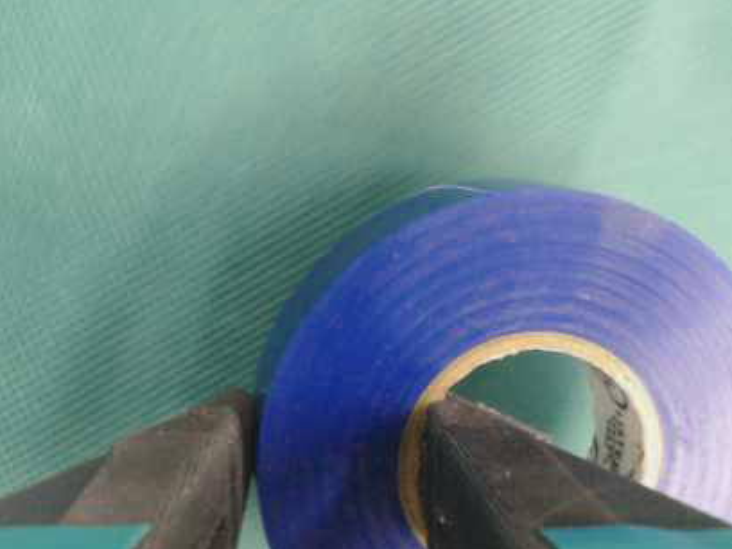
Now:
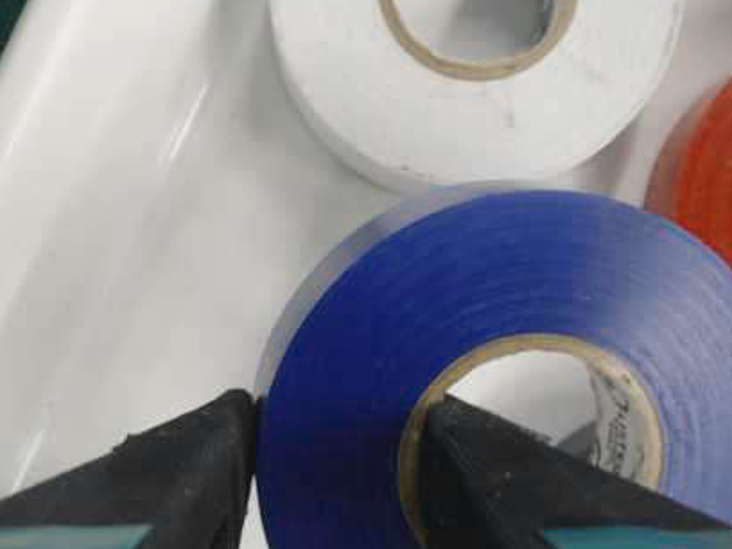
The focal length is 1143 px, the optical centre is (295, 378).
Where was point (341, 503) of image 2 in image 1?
moved
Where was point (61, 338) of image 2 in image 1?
out of view
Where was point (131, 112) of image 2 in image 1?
out of view
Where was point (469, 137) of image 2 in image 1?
out of view
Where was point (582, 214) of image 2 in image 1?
moved
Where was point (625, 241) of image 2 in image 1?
moved
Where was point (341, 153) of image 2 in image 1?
out of view
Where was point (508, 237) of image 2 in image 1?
moved
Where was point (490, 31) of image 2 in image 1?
out of view
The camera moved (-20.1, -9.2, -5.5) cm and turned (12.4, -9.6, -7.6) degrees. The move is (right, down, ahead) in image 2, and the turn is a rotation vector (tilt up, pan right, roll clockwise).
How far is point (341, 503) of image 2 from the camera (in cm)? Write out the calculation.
Same point in image 1: it moved, so can't triangulate
Depth by eye ~ 14.4 cm
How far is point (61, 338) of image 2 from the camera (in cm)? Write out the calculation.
Same point in image 1: out of view, so can't triangulate
Depth by eye ~ 21.8 cm
